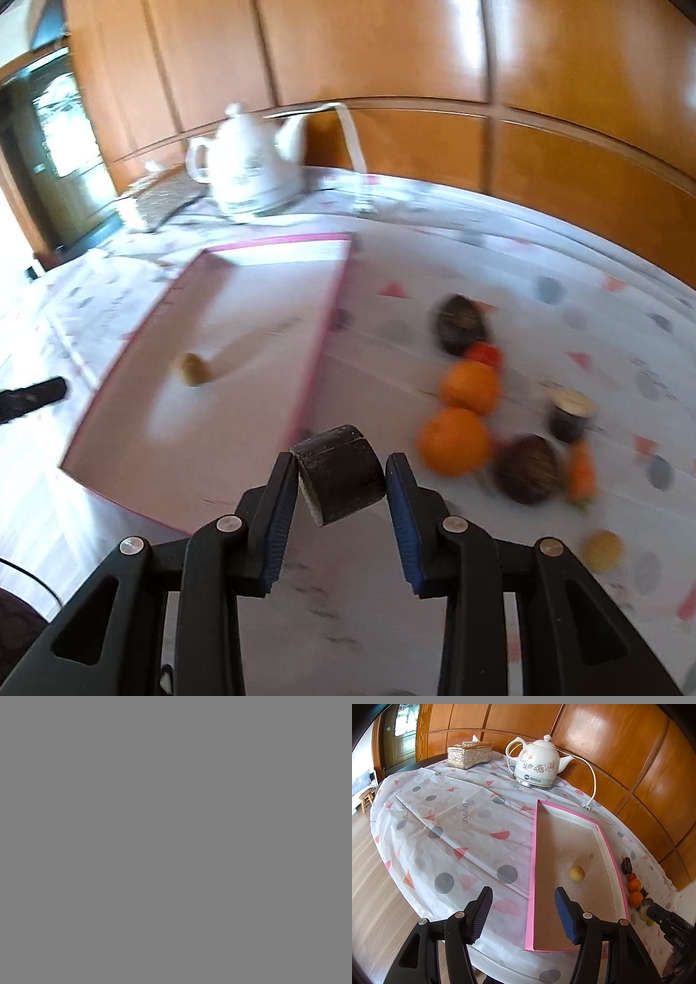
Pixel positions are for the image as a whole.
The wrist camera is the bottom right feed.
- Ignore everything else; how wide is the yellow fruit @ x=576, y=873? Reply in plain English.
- I'd say 2.4cm.
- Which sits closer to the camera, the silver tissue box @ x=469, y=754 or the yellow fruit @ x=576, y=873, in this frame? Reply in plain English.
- The yellow fruit is the nearer one.
